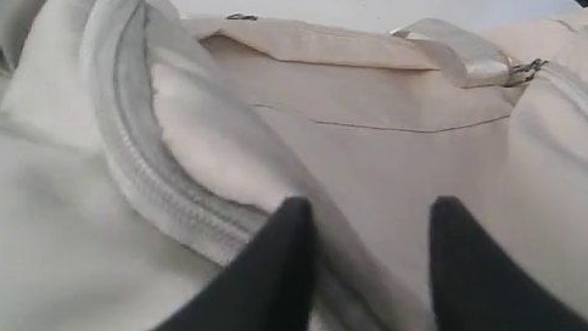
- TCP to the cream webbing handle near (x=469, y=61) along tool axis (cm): 28.0
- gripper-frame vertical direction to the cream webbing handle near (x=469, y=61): down
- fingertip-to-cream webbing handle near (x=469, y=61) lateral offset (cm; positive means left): -6.9
